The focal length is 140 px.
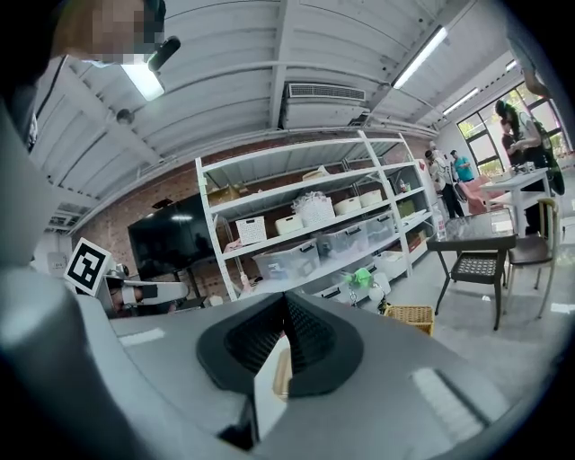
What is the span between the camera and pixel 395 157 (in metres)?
2.186

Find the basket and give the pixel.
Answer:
(409, 314)

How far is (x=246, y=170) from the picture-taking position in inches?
56.75

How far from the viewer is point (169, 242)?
1209mm

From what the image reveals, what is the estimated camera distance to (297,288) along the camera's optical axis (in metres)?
1.232

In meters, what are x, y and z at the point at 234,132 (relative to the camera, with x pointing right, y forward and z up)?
(-0.844, 1.923, 1.580)

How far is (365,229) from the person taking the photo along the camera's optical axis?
124.0cm

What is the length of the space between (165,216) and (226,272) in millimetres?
946

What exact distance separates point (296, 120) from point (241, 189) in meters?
1.399

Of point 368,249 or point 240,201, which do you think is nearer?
point 240,201

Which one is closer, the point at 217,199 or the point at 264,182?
the point at 217,199

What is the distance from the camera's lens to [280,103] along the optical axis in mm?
1479

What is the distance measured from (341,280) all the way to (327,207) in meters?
0.722

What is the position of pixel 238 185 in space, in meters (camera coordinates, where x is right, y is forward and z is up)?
(-0.434, 1.212, 0.393)

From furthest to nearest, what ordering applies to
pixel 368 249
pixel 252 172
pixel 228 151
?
pixel 228 151 > pixel 252 172 > pixel 368 249

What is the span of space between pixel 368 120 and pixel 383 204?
6.182 feet

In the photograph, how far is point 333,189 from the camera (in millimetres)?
1840

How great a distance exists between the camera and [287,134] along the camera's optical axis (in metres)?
1.899
